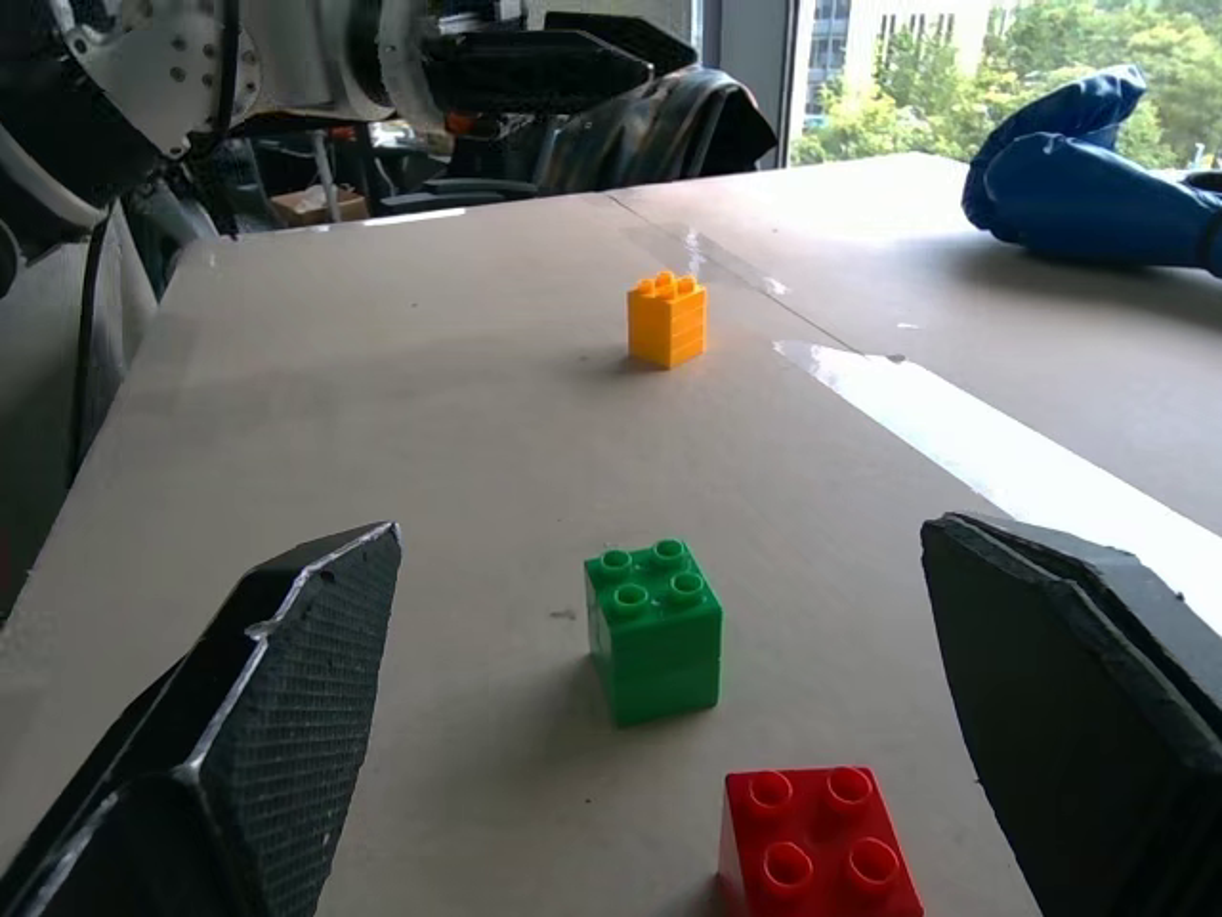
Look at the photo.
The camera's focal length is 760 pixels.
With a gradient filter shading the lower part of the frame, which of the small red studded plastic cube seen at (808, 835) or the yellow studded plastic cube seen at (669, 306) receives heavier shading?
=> the small red studded plastic cube
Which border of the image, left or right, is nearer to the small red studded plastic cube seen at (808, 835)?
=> right
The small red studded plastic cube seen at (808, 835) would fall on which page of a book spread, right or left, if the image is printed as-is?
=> right
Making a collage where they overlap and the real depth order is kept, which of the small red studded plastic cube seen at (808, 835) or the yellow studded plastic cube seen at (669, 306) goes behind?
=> the yellow studded plastic cube
